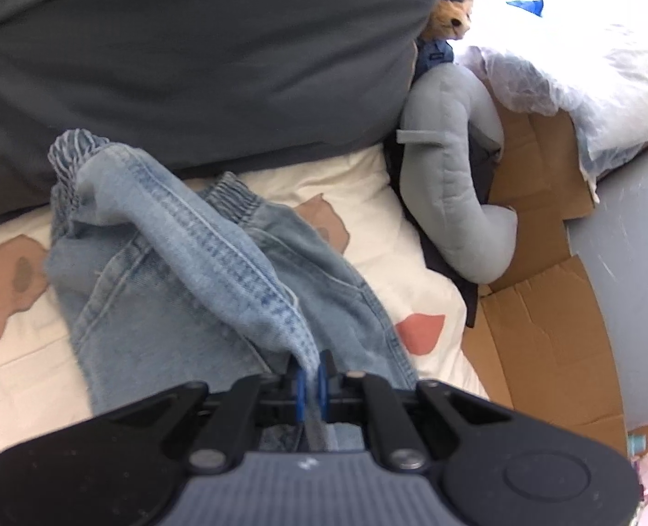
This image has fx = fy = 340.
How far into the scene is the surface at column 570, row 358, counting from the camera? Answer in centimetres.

41.2 centimetres.

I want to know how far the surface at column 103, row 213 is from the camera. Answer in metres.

It's about 0.140 metres away.

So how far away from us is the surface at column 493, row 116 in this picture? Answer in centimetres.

The depth is 42.3 centimetres.

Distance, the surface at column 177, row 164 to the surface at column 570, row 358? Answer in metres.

That's roughly 0.578 metres.

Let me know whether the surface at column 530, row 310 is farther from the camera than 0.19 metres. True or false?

true

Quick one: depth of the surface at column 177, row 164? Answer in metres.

Roughly 0.262 metres.

